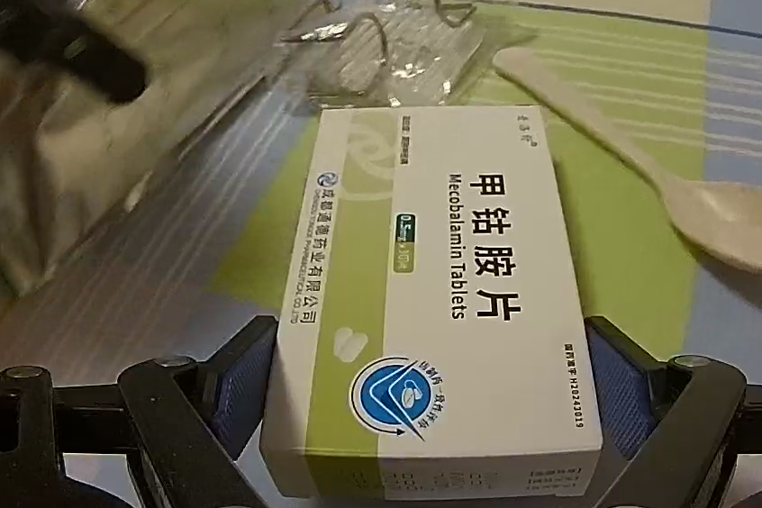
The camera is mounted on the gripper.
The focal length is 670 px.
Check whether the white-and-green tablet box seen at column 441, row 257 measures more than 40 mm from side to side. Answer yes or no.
Yes
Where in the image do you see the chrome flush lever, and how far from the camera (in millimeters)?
Can't see any chrome flush lever
